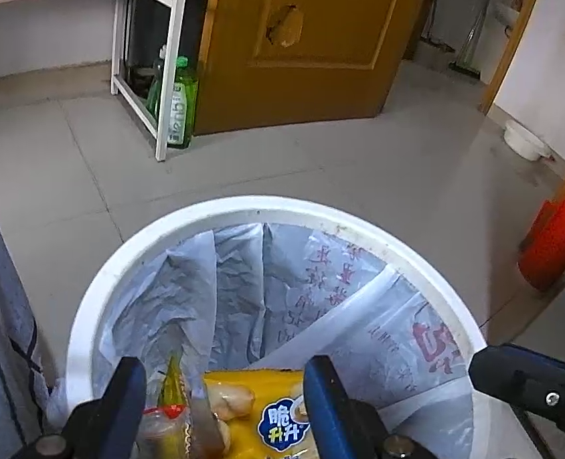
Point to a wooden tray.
Not found

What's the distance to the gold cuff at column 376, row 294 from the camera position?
Can't see any gold cuff

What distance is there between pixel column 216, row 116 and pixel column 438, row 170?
About 79.7 cm

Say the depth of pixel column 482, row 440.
About 19.3 cm

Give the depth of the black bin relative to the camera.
Not found

